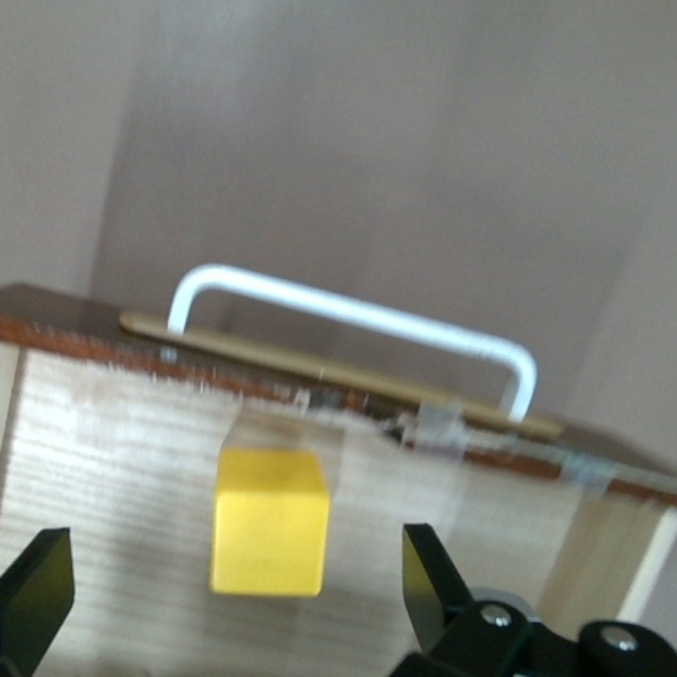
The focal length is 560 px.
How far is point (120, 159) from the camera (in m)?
0.357
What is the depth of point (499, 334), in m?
0.396
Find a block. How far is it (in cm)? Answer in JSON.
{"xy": [271, 522], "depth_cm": 23.5}
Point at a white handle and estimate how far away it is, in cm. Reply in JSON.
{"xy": [353, 314], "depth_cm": 23.8}
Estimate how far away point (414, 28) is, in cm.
34.2
